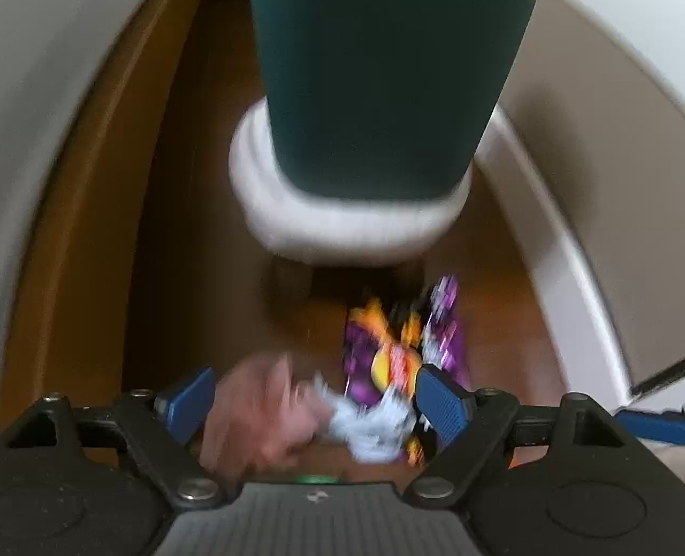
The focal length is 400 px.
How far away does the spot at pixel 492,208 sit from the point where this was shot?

Its depth is about 61.6 cm.

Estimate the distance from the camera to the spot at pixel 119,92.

It's 29.2 cm away.

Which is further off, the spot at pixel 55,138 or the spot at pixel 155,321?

The spot at pixel 155,321 is the farther one.

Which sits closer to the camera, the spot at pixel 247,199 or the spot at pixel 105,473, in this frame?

That would be the spot at pixel 105,473.

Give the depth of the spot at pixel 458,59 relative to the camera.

The spot at pixel 458,59 sits about 24.1 cm away.

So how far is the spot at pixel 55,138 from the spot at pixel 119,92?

It comes to 9.6 cm.

